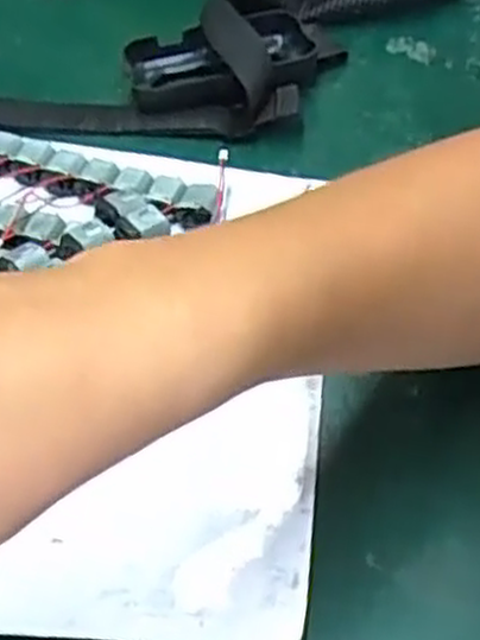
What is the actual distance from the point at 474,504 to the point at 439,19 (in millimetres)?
332

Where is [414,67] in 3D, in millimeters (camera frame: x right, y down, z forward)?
(108, -157, 549)

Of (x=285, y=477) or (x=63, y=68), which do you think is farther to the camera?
(x=63, y=68)

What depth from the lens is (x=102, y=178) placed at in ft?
1.56

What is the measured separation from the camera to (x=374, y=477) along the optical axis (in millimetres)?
380

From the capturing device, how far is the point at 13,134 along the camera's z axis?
20.08 inches

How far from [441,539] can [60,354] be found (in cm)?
21.0

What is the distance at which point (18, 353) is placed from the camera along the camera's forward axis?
208 millimetres

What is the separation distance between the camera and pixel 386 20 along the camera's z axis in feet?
1.86

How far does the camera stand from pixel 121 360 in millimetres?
218

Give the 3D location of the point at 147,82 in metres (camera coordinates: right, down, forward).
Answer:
(-0.054, -0.140, 0.532)

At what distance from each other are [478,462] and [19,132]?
310mm

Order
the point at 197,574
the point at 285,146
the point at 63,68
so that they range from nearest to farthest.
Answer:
the point at 197,574
the point at 285,146
the point at 63,68

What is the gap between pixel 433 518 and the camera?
1.212 feet

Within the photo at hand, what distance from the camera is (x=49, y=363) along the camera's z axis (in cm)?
21.0

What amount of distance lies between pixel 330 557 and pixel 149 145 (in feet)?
0.86

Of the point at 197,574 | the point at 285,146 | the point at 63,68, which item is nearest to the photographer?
the point at 197,574

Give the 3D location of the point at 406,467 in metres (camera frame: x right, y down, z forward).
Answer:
(0.070, 0.062, 0.383)

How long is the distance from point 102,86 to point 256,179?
0.416 feet

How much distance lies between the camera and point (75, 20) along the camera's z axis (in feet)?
1.94

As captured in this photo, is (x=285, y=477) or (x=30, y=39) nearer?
(x=285, y=477)

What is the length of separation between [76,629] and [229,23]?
0.32 meters

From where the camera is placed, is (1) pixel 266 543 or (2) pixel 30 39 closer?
(1) pixel 266 543
